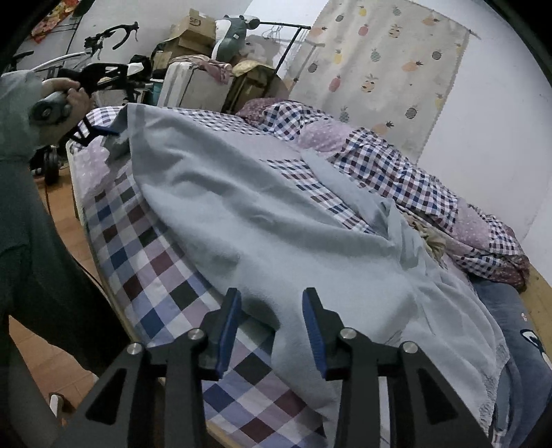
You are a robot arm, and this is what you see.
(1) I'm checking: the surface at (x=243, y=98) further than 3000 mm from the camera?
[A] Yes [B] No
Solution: [B] No
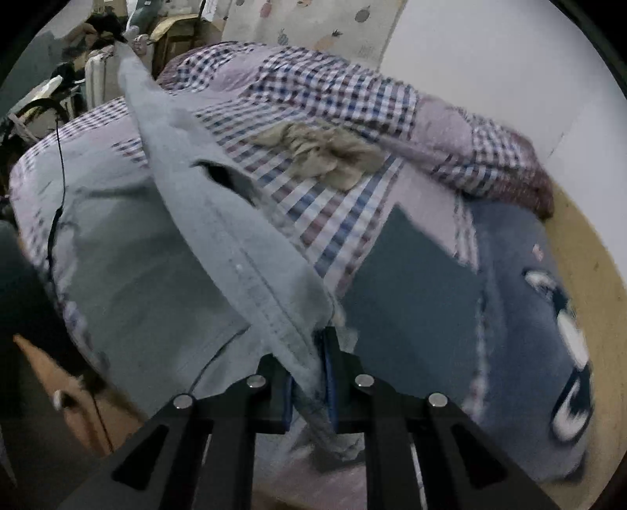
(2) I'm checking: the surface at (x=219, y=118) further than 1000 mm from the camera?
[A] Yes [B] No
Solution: [B] No
